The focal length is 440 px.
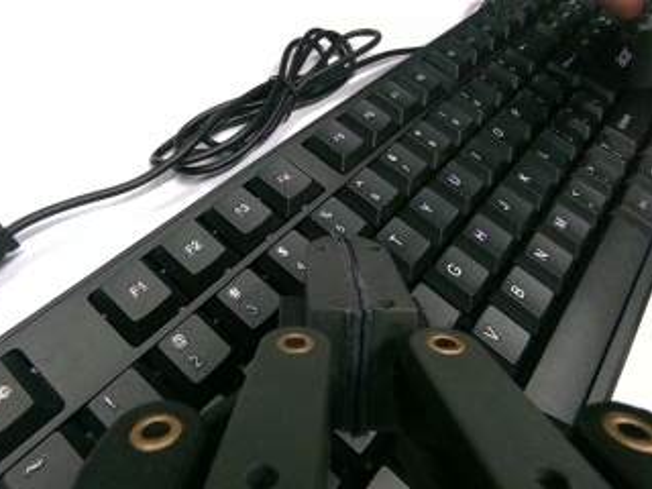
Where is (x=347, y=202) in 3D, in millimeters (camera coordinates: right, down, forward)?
(7, -14, 145)

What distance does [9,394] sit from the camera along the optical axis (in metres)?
0.09

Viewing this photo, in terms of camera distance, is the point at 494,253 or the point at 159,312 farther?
the point at 494,253

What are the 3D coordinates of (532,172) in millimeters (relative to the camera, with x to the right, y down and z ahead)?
(77, -27, 168)

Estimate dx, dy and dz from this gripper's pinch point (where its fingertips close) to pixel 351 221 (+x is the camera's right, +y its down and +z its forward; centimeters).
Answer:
(0.3, -1.4, 2.3)

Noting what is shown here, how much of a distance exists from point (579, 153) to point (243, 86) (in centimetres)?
14.5

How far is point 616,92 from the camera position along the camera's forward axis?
217mm

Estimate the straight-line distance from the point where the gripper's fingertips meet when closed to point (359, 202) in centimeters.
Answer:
3.6

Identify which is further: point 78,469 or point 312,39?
point 312,39

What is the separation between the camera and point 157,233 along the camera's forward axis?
124 mm

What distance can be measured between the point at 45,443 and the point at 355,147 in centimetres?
12.1

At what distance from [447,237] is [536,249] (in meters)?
0.03

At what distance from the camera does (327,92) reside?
0.651 ft

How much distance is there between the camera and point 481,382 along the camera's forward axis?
6.2 cm

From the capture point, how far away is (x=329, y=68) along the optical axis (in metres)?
0.19

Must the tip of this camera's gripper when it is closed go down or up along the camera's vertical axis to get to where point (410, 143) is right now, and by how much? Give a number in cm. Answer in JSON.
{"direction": "up", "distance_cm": 4.3}

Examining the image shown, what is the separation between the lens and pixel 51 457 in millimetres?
86

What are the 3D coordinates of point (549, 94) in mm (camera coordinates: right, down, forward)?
(99, -67, 201)

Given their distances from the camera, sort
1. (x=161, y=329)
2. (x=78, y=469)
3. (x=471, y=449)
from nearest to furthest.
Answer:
(x=471, y=449)
(x=78, y=469)
(x=161, y=329)

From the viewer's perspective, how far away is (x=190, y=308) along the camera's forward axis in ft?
0.37

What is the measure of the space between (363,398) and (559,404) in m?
0.06

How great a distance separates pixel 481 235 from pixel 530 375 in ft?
0.15

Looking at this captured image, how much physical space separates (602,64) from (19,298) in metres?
0.28

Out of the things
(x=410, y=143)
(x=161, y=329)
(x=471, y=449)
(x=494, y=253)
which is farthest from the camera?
(x=410, y=143)

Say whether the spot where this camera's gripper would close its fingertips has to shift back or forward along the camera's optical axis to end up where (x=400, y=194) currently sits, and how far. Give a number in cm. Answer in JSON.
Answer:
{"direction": "forward", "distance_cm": 3.5}

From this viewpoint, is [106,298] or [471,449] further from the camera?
[106,298]

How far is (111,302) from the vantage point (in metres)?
0.11
